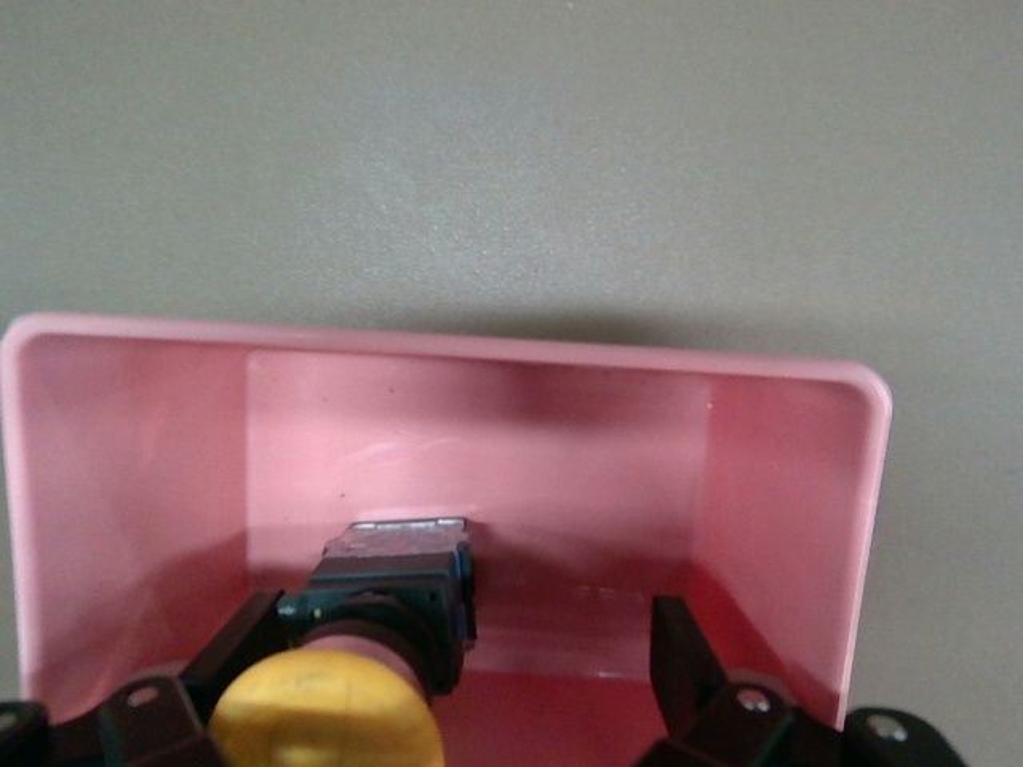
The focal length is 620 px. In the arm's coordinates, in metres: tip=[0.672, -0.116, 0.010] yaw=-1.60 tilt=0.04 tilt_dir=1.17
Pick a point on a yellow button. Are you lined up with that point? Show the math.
Yellow button: pixel (326, 718)
Spot straight below the gripper: (474, 611)
Gap right in the picture: about -0.017 m
Gap up in the picture: about 0.013 m (measured in the arm's xy plane; from this camera angle, the point appears below the landing spot)
Picture right, in the arm's axes = (cos(yaw), sin(yaw)) = (cos(-1.60), sin(-1.60)) = (-0.029, -1.000)
Picture up, in the arm's axes = (-sin(yaw), cos(yaw)) = (1.000, -0.029)
Move = gap right * picture right + gap up * picture up = -0.017 * (-0.029, -1.000) + 0.013 * (1.000, -0.029) = (0.013, 0.017) m
Target = tip + move = (0.672, -0.116) + (0.013, 0.017) = (0.685, -0.099) m
Distance to move = sqrt(0.013^2 + 0.017^2) = 0.021 m
Lined up (within 0.02 m)? 0.021 >= 0.02, so no
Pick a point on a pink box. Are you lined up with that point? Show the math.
Pink box: pixel (800, 481)
Spot straight below the gripper: (474, 611)
Gap right in the picture: about 0.071 m
Gap up in the picture: about 0.042 m
Picture right, in the arm's axes = (cos(yaw), sin(yaw)) = (cos(-1.60), sin(-1.60)) = (-0.029, -1.000)
Picture up, in the arm's axes = (-sin(yaw), cos(yaw)) = (1.000, -0.029)
Move = gap right * picture right + gap up * picture up = 0.071 * (-0.029, -1.000) + 0.042 * (1.000, -0.029) = (0.040, -0.072) m
Target = tip + move = (0.672, -0.116) + (0.040, -0.072) = (0.712, -0.188) m
Distance to move = sqrt(0.040^2 + (-0.072)^2) = 0.082 m
Lined up (within 0.02 m)? 0.082 >= 0.02, so no
